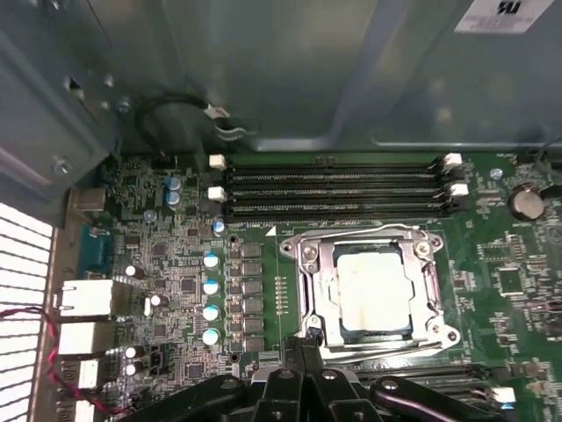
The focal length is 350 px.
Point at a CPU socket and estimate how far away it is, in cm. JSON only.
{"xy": [370, 298], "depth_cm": 20.0}
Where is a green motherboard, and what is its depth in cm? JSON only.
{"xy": [498, 265], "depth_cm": 22.0}
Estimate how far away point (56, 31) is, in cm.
12.1
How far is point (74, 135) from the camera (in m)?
0.142
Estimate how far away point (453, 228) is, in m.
0.225
